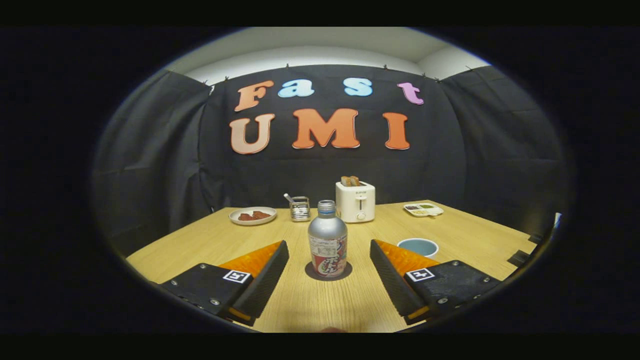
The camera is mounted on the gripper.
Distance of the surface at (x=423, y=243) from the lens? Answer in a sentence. The range from the camera to the surface at (x=423, y=243) is 0.255 m.
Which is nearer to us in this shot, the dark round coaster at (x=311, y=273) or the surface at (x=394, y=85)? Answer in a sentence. Between the dark round coaster at (x=311, y=273) and the surface at (x=394, y=85), the one that comes first in depth is the dark round coaster at (x=311, y=273).
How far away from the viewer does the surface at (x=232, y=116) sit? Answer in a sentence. The distance between the lens and the surface at (x=232, y=116) is 0.861 m.
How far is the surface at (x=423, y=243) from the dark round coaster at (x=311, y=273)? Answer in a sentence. The vector from the surface at (x=423, y=243) to the dark round coaster at (x=311, y=273) has a length of 0.228 m.
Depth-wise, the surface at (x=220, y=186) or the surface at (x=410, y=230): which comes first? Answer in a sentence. Depth-wise, of the surface at (x=220, y=186) and the surface at (x=410, y=230), the nearer is the surface at (x=410, y=230).
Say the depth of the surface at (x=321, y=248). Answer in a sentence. The distance from the camera to the surface at (x=321, y=248) is 0.246 m.
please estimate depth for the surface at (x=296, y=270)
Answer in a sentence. The scene depth at the surface at (x=296, y=270) is 0.289 m.
